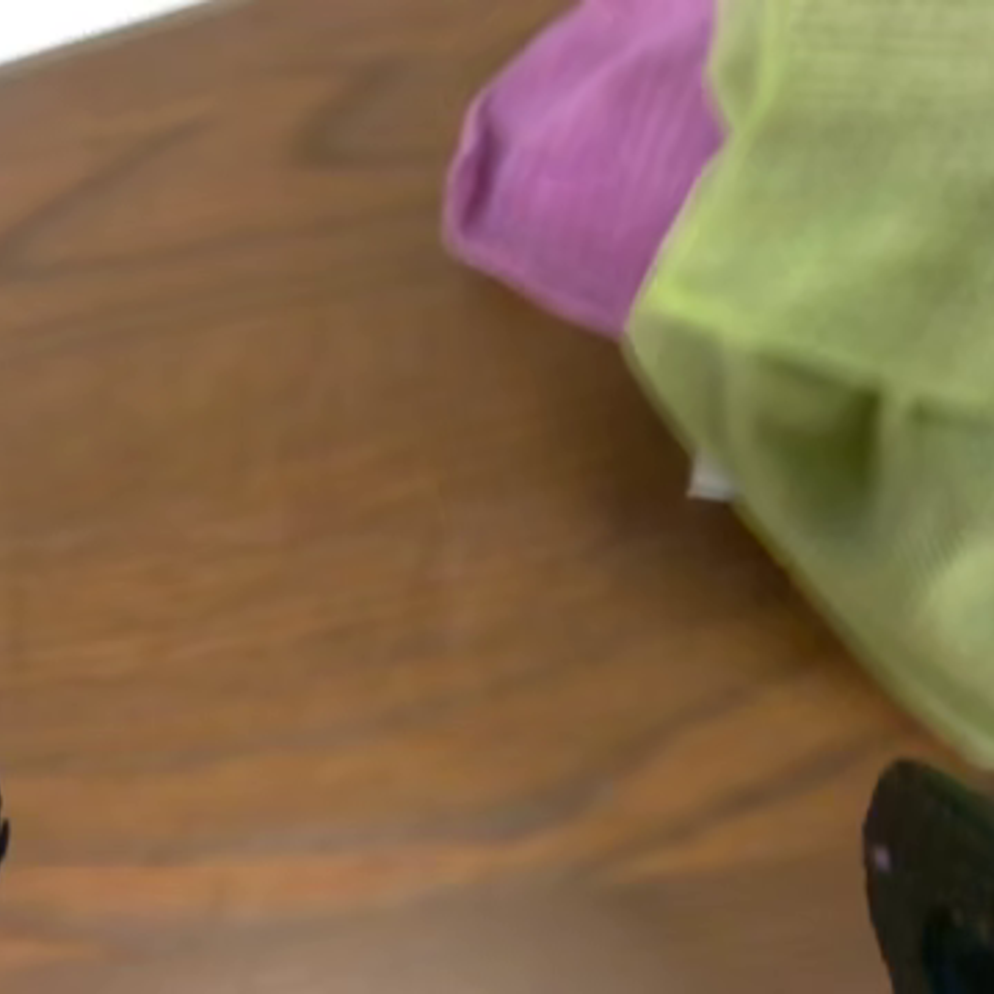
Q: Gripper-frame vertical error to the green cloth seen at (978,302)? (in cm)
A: Go 2.9 cm up.
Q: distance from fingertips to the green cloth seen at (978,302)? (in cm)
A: 17.1 cm from the fingertips.
